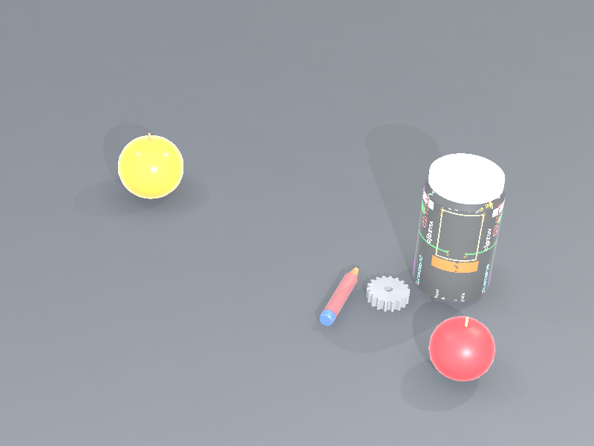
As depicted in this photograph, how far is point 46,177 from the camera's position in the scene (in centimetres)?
122.4

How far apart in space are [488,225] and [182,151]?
448mm

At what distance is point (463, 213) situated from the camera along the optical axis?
986 millimetres

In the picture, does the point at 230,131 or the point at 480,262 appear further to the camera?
the point at 230,131

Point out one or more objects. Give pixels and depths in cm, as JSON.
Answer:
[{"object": "gear", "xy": [387, 293], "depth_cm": 104.6}]

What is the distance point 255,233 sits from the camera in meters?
1.15

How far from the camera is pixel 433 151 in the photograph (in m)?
1.31

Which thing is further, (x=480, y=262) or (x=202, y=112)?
(x=202, y=112)

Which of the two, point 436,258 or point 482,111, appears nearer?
point 436,258

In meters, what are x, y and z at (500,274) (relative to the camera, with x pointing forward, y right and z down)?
(1.100, 0.220, 0.056)

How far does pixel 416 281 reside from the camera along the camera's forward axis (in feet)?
3.51

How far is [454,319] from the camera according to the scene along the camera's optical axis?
95.1 cm

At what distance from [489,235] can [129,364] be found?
375 millimetres

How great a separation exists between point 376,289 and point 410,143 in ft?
1.07

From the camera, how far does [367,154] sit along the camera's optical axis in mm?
1296

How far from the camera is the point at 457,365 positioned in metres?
0.93

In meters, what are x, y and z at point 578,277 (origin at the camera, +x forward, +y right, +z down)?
(1.101, 0.305, 0.059)

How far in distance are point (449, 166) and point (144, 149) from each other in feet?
1.17
